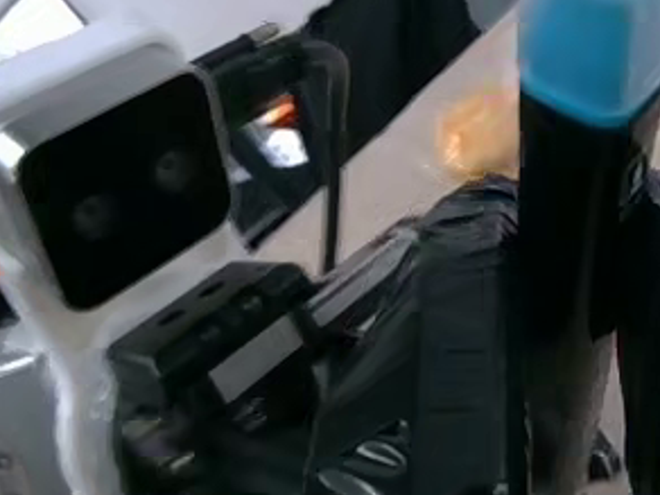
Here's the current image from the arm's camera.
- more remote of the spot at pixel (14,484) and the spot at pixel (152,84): spot at pixel (14,484)
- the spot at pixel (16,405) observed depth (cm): 25.4
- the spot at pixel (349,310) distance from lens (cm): 19.1
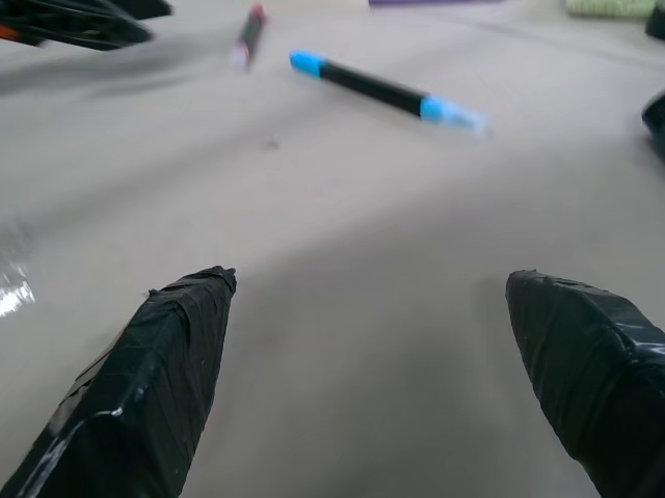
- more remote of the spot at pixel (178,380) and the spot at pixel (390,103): spot at pixel (390,103)
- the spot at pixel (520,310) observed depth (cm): 9.0
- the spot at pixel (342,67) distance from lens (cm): 22.8
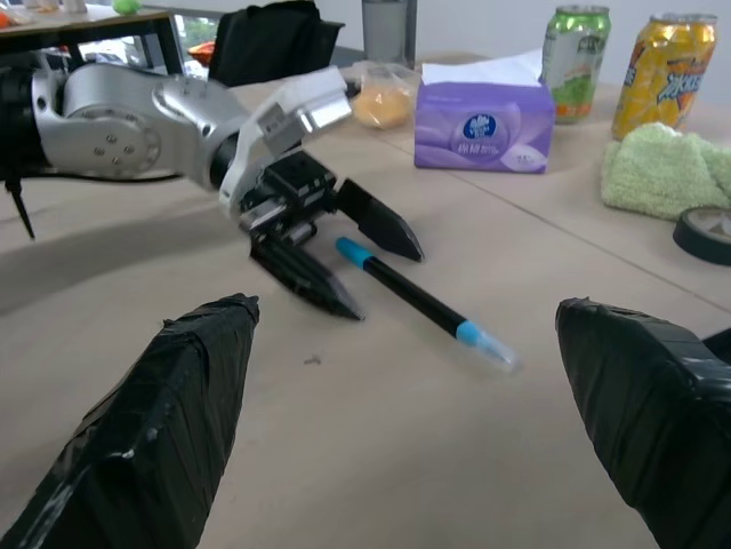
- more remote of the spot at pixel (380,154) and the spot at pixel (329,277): spot at pixel (380,154)
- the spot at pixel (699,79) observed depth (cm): 39.4
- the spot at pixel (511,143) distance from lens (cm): 38.2
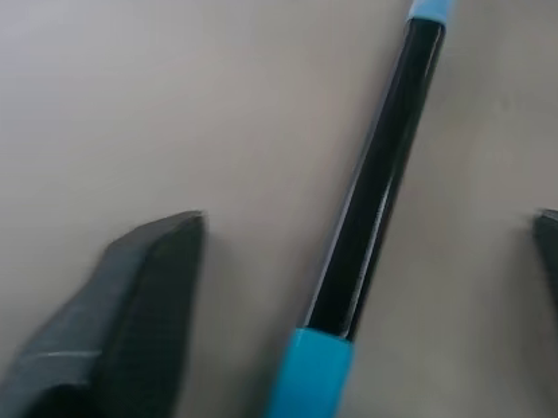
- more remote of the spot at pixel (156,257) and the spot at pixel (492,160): spot at pixel (492,160)
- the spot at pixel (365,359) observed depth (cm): 9.2
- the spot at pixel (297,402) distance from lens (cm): 8.0
